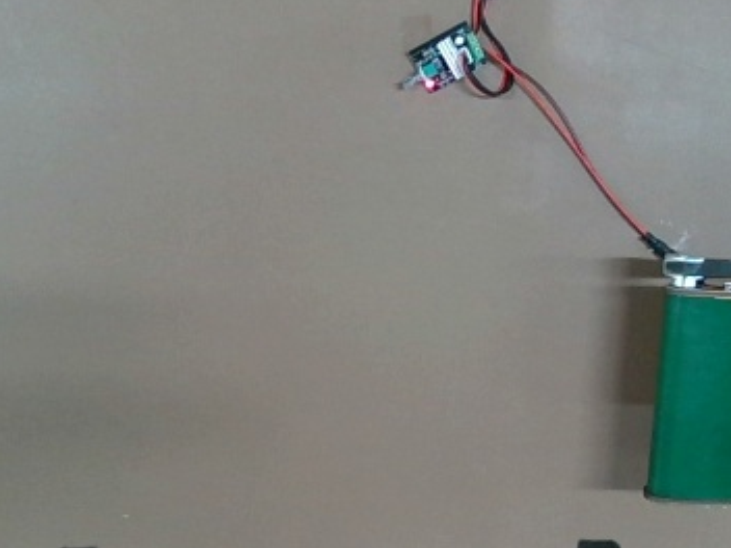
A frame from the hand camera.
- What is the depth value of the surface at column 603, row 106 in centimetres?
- 60.6 cm
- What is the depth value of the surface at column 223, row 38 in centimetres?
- 59.8 cm
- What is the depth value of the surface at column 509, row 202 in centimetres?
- 61.6 cm
